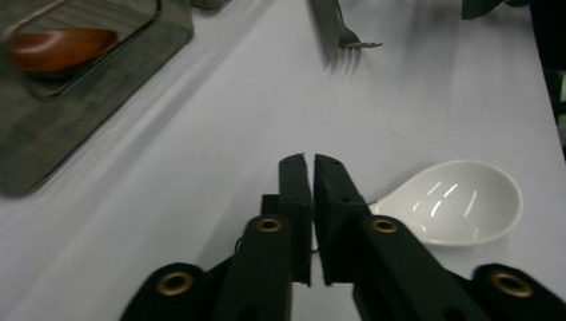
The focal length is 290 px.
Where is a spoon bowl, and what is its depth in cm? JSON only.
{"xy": [461, 201], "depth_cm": 14.4}
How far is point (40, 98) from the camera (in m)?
0.118
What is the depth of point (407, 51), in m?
0.229
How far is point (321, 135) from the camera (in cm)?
17.2
